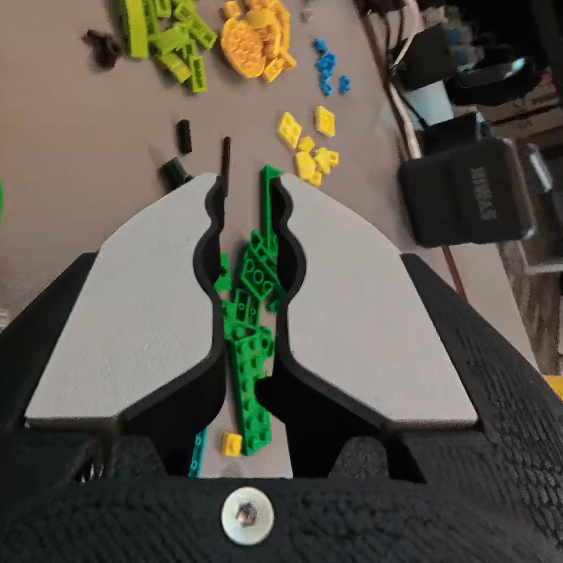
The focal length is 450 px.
Straight-line distance, point <392, 311> to the black rod at <226, 153>: 149 mm.
Point <508, 415> sits 71 mm from the camera.
Point <123, 98> has a depth from the camera of 168 mm.
In camera coordinates, the black rod at <226, 153> has a depth of 209 mm.
The depth of point <392, 311> is 85 mm.
The camera sees point <130, 310> at a depth of 81 mm.
The distance of point <317, 125> from point <123, 98> is about 144 mm.
